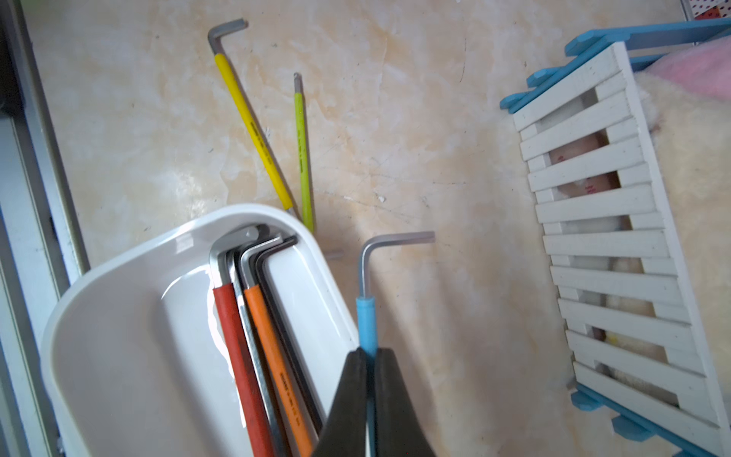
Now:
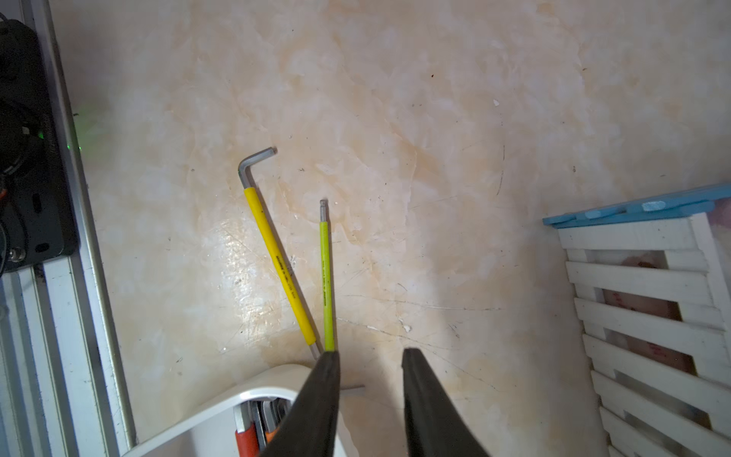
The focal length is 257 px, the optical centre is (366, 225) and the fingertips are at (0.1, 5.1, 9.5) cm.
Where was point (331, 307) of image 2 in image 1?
[307, 176]
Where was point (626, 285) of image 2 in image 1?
[567, 135]
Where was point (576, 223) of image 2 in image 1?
[527, 98]
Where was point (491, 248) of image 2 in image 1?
[456, 129]
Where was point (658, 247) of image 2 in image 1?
[590, 85]
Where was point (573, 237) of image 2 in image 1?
[525, 115]
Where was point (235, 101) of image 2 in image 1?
out of view
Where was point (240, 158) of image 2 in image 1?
[209, 27]
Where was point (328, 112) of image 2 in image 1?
out of view
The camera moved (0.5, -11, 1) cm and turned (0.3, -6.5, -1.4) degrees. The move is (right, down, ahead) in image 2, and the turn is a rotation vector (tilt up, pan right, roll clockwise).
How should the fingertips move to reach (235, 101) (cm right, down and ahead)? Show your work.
In image 1: out of view, so can't triangulate
Estimated depth ≈ 24.3 cm
Right of the camera ≈ -12.5 cm
Down from the camera ≈ -11.0 cm
From the fingertips = (right, down, depth) − fingertips = (-12.5, -11.0, 24.3) − (0.1, 5.1, 9.5) = (-12.6, -16.1, 14.8) cm
Would the fingertips close on that exact spot? no
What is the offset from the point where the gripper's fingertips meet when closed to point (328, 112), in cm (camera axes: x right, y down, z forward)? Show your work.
In image 1: out of view, so can't triangulate
Estimated depth ≈ 24.8 cm
Right of the camera ≈ -3.7 cm
Down from the camera ≈ -10.2 cm
From the fingertips = (right, down, depth) − fingertips = (-3.7, -10.2, 24.8) − (0.1, 5.1, 9.5) = (-3.8, -15.3, 15.3) cm
Would the fingertips close on that exact spot? no
